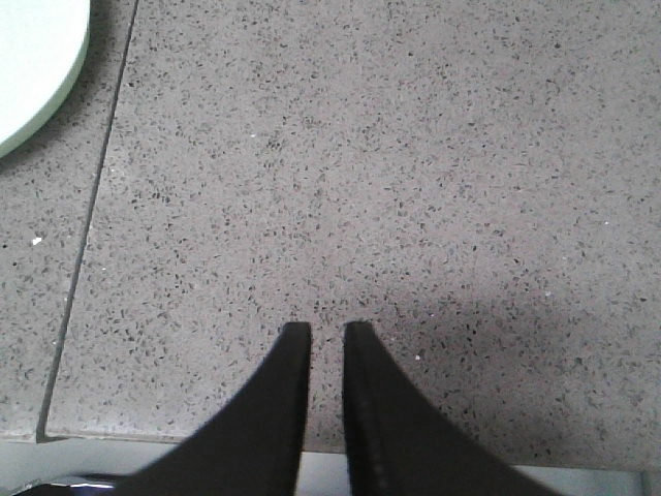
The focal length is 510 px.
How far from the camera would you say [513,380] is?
0.753 ft

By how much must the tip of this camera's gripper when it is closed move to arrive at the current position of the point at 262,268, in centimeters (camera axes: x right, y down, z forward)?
(-3.2, -1.2, 12.2)

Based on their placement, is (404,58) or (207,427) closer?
(207,427)

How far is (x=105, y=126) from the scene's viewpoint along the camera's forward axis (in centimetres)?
26.4

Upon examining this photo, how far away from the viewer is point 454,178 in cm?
26.0

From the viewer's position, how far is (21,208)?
0.248 meters

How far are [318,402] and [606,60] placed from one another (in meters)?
0.241

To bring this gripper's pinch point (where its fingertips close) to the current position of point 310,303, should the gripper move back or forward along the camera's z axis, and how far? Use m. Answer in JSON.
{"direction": "forward", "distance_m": 0.117}

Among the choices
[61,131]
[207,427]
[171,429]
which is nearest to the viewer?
[207,427]

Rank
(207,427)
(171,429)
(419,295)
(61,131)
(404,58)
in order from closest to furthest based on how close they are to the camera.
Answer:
(207,427)
(171,429)
(419,295)
(61,131)
(404,58)

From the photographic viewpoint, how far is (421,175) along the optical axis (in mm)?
260

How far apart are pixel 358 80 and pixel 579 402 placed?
0.626 feet

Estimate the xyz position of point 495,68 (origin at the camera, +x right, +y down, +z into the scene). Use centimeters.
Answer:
(9.1, -8.9, 28.2)

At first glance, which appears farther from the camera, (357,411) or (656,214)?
(656,214)

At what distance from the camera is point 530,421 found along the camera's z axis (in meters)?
0.224

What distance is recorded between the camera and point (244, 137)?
0.867ft

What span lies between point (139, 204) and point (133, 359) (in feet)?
0.243

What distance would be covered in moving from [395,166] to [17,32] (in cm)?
21.5

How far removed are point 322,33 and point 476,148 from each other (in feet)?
0.351

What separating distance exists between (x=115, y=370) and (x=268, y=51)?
180mm

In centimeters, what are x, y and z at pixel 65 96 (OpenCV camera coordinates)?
(-13.1, -6.7, 25.6)

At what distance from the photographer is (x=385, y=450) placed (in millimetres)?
78

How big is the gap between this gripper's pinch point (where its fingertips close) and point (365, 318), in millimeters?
118

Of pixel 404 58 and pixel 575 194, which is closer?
pixel 575 194

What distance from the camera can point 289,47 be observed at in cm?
28.3

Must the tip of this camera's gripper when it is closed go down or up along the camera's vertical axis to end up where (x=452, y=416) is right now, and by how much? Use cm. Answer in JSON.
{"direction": "down", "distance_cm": 5.3}

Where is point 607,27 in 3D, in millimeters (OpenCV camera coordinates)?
(159, -116, 294)
